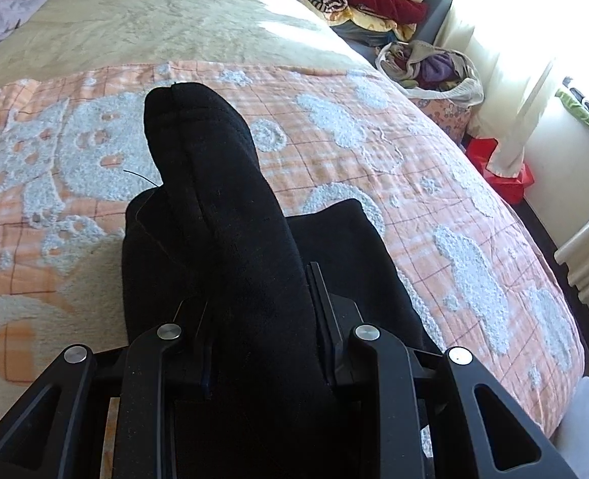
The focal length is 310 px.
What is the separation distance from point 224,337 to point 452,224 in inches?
15.64

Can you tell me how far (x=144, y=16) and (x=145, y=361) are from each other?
87.0cm

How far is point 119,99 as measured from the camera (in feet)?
1.185

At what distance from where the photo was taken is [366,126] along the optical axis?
0.491 metres

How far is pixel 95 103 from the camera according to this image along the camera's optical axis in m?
0.343

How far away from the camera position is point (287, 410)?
72 mm

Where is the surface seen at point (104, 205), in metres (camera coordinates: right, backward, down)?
(-0.186, -0.265, -0.029)

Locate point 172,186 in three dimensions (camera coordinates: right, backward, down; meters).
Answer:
(-0.041, -0.099, -0.017)

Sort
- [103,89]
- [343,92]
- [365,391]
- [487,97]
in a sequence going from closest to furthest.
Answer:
[365,391] → [103,89] → [343,92] → [487,97]

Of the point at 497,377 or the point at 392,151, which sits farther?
the point at 392,151

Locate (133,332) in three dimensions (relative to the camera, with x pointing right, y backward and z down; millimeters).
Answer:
(-110, -190, 68)

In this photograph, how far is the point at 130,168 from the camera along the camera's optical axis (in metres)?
0.302

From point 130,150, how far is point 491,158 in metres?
1.528

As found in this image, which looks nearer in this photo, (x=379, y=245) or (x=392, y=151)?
(x=379, y=245)

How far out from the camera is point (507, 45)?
1078 mm

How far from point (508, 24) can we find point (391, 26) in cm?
67.5

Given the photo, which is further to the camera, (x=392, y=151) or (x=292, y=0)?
(x=292, y=0)

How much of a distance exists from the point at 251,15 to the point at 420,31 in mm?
1204

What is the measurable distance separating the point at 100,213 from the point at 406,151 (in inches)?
17.67

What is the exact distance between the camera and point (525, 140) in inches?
44.46

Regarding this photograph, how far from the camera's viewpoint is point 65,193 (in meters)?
0.255

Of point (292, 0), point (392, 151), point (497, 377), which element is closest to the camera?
point (497, 377)

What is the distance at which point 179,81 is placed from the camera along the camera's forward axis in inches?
16.68
